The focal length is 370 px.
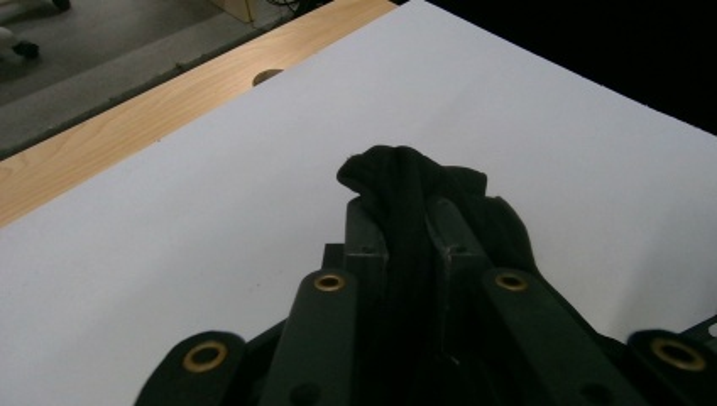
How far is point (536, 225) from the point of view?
1.000 feet

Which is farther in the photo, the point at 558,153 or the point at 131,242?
the point at 558,153

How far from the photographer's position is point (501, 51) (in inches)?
17.65

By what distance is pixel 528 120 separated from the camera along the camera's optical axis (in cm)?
37.9

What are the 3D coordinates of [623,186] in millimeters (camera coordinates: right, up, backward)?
(243, 15, -335)

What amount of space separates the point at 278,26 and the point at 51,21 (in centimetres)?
87.4

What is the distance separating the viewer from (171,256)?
27.0 cm

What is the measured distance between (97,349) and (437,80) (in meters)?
0.384

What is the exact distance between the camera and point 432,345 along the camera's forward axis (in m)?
0.084

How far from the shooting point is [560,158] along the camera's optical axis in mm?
351

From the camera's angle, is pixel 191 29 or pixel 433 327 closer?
pixel 433 327

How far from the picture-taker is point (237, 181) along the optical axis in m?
0.312

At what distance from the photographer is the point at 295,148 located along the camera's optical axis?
337 millimetres

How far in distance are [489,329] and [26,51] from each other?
5.817 feet

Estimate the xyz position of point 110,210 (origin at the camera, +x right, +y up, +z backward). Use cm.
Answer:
(-19.6, -0.6, -28.8)

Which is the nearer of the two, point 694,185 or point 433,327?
point 433,327

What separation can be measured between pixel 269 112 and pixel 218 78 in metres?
0.105

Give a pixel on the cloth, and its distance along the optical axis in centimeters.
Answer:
[415, 195], 10.0 centimeters
